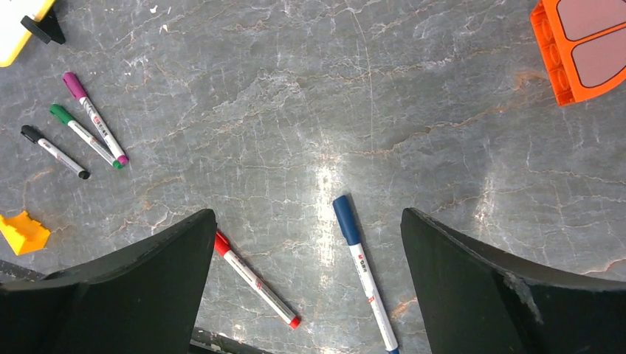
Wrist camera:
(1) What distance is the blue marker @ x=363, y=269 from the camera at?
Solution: 0.263 m
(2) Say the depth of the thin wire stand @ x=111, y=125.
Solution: not in view
